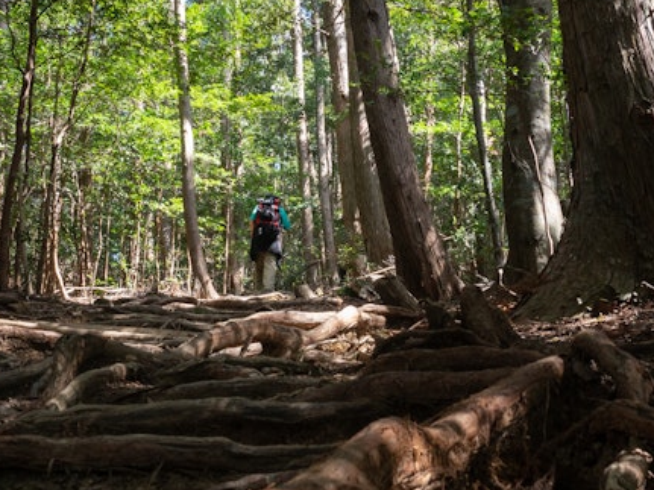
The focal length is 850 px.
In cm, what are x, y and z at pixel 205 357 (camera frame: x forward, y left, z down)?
(540, 76, 71)

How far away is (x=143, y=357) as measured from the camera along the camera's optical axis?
5.45m

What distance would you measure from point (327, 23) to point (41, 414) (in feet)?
46.1

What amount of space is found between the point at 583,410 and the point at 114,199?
30702 millimetres

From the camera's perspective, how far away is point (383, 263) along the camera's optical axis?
1294 centimetres

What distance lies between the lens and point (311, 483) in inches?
102

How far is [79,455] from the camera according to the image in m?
3.68

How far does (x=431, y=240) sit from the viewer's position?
8349mm

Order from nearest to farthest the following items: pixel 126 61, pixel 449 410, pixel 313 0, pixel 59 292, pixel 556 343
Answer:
pixel 449 410
pixel 556 343
pixel 59 292
pixel 126 61
pixel 313 0

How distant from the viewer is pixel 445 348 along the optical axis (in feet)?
15.0

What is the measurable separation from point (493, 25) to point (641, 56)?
483 centimetres

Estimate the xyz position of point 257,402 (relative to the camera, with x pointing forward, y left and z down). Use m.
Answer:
(4.03, 0.33, 0.75)

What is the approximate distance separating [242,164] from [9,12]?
1827cm

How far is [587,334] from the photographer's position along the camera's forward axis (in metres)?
4.07

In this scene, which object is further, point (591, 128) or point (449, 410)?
point (591, 128)

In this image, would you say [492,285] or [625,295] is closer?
[625,295]

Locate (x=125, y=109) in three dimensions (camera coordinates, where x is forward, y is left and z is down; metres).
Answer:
(21.82, 5.12, -3.44)

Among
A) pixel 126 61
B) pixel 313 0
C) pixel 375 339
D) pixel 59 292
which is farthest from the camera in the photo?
pixel 313 0

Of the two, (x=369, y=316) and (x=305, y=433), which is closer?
(x=305, y=433)

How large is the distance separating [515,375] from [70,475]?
1.98m

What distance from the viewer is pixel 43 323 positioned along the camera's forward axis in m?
7.75

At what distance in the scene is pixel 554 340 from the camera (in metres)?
4.92

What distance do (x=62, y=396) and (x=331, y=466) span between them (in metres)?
2.23
